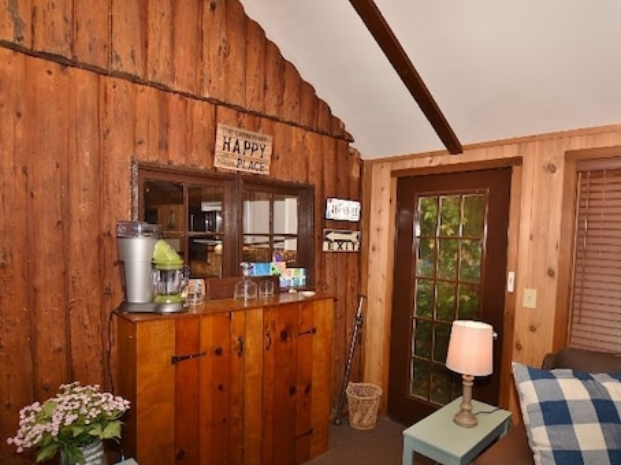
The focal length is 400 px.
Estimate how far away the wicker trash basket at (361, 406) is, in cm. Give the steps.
Endpoints: (363, 382), (363, 430)
Physical size ~ 37.8 cm
Apparent size = 430 - 382 = 48 px
Depth = focal length * physical size / apparent size = 400 * 37.8 / 48 = 315.0 cm
